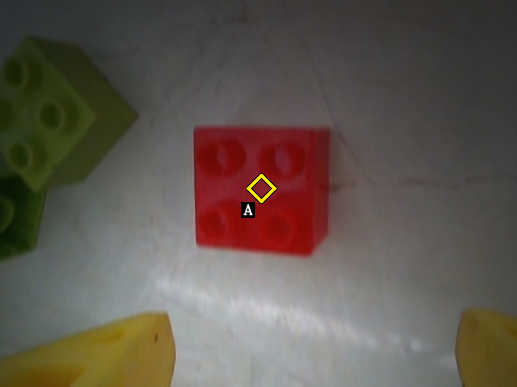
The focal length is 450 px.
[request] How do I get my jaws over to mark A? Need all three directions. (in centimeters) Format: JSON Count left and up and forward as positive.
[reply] {"left_cm": 1.3, "up_cm": 2.0, "forward_cm": 2.7}
